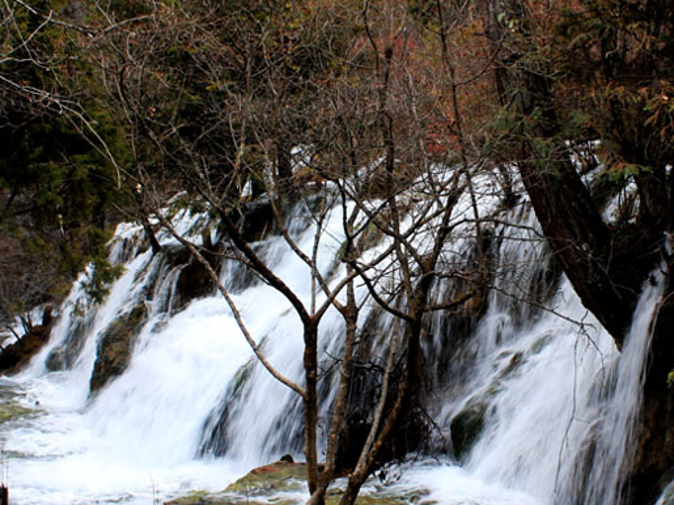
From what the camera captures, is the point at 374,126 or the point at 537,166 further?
the point at 374,126

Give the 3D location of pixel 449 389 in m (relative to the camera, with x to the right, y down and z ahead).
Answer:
(1.34, 1.62, 10.79)

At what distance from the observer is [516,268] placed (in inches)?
414

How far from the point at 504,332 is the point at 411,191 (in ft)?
10.5

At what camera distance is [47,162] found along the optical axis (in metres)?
8.95

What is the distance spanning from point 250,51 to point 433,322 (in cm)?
420

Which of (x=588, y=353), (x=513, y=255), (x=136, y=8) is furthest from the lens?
(x=136, y=8)

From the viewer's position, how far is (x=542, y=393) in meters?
9.36

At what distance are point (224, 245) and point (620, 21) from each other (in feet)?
38.6

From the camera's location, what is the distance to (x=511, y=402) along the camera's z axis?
9.72 m

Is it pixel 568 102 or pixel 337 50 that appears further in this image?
pixel 337 50

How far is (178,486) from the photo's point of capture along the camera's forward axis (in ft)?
35.2

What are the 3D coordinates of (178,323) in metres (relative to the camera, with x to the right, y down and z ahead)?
(-2.59, 1.17, 15.49)

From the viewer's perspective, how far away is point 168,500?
32.7 ft

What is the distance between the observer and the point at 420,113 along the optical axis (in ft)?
28.2

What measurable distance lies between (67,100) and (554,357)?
612cm

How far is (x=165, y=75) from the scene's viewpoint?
12299 millimetres

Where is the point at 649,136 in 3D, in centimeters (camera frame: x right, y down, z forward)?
(269, -100, 760)

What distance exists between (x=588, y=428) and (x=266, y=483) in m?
3.50

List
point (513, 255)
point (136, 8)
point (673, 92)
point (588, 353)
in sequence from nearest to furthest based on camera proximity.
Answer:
point (673, 92) → point (588, 353) → point (513, 255) → point (136, 8)

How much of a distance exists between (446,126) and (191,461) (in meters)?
5.96

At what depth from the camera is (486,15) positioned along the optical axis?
8.11 meters
